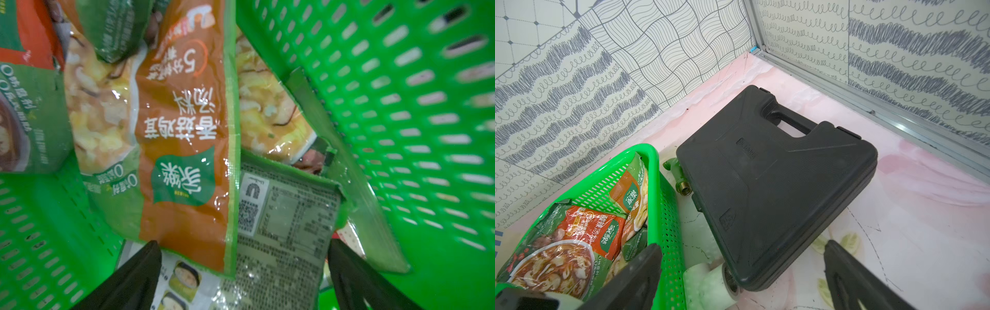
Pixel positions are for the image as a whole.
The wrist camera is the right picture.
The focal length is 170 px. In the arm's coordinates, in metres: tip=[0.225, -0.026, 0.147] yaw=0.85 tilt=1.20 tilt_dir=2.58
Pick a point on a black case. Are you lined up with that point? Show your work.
Black case: pixel (775, 174)
Where the gripper would land if lowered vertically: (790, 280)
Error right in the picture ≈ 0.013 m (measured parallel to the ground, though from here the point appears left of the landing spot)
Error up in the picture ≈ 0.087 m
Picture right, in the arm's axes = (cos(yaw), sin(yaw)) = (cos(0.85), sin(0.85)) = (0.660, 0.751)
Picture up, in the arm's axes = (-sin(yaw), cos(yaw)) = (-0.751, 0.660)
Move = error right * picture right + error up * picture up = 0.013 * (0.660, 0.751) + 0.087 * (-0.751, 0.660) = (-0.057, 0.067) m
Goal = tip + move = (0.225, -0.026) + (-0.057, 0.067) = (0.168, 0.041) m
Length of the move = sqrt((-0.057)^2 + 0.067^2) = 0.088 m
Lined up (within 0.02 m)? 0.088 >= 0.02, so no
